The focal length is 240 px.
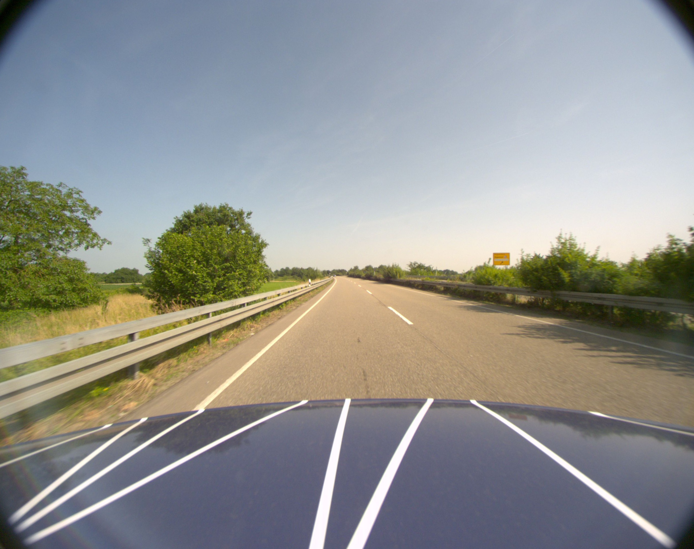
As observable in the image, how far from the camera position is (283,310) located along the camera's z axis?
11629 mm

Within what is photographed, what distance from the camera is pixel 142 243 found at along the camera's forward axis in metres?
9.87

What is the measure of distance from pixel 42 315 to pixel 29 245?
5828mm

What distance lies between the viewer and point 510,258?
108 feet

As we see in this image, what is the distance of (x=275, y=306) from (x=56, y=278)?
22.5 metres

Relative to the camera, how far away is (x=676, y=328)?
5546 millimetres

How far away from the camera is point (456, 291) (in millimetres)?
16666

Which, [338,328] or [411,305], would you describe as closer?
[338,328]

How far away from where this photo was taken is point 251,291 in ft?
42.7

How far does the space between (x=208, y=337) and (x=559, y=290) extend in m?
10.5

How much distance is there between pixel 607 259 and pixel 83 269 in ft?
113

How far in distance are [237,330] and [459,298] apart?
13.0 m

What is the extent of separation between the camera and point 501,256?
3311cm

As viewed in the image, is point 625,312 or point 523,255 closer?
point 625,312

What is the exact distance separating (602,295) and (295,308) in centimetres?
1177

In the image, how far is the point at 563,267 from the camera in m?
8.00

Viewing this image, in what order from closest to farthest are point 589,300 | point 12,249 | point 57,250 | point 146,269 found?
point 589,300, point 146,269, point 12,249, point 57,250

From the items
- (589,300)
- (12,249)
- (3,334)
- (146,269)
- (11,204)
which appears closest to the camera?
(589,300)

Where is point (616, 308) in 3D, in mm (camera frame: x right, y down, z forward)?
(7041, 817, 6394)

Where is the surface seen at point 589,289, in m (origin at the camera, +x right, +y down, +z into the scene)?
(7.09, 0.37, 7.17)

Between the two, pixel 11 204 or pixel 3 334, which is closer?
pixel 3 334

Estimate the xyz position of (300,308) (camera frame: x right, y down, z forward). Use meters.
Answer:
(-2.46, 1.61, 12.44)

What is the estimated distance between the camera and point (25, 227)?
65.9 ft
